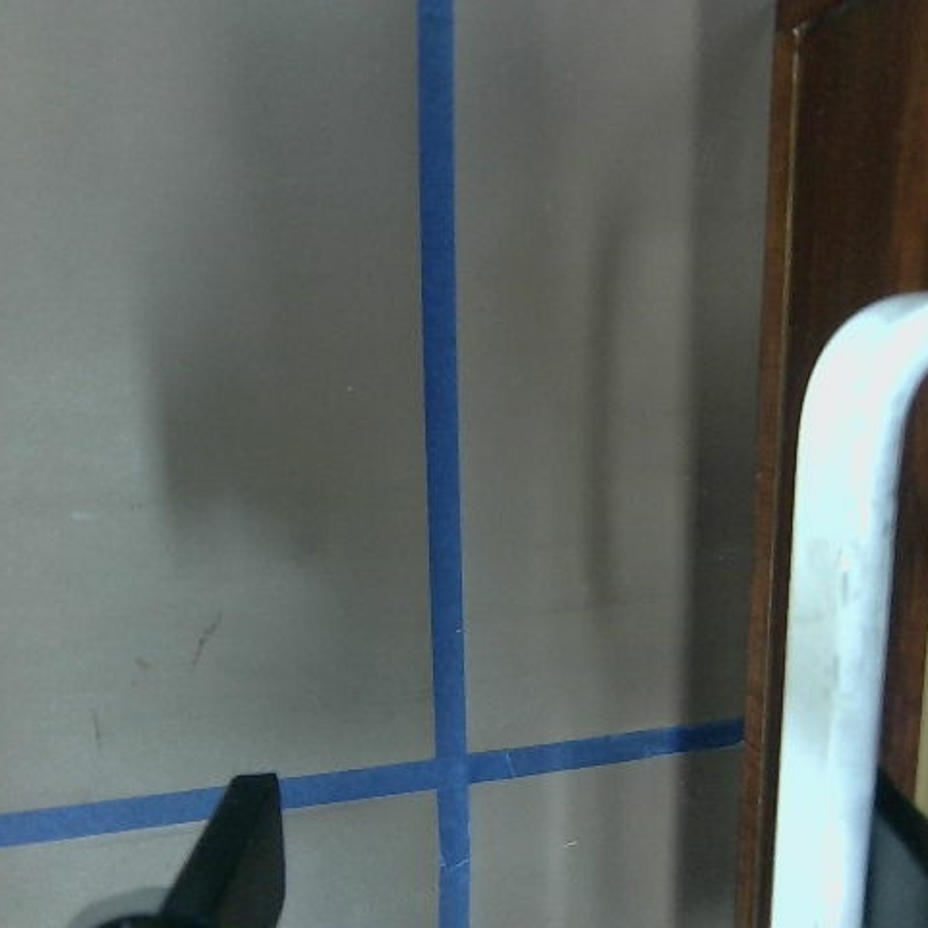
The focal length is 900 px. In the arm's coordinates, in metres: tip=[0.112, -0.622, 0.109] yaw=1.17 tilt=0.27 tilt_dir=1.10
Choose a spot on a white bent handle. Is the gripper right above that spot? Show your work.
White bent handle: pixel (869, 372)
Spot straight below the gripper: (422, 613)
Offset right in the picture ≈ 0.040 m
Offset up in the picture ≈ 0.074 m
Picture right, in the arm's axes = (cos(yaw), sin(yaw)) = (cos(1.17), sin(1.17)) = (0.390, 0.921)
Picture up, in the arm's axes = (-sin(yaw), cos(yaw)) = (-0.921, 0.390)
Move = offset right * picture right + offset up * picture up = 0.040 * (0.390, 0.921) + 0.074 * (-0.921, 0.390) = (-0.053, 0.066) m
New position = tip + move = (0.112, -0.622) + (-0.053, 0.066) = (0.059, -0.556) m
Length of the move = sqrt((-0.053)^2 + 0.066^2) = 0.085 m
Lined up (within 0.02 m)? 0.085 >= 0.02, so no
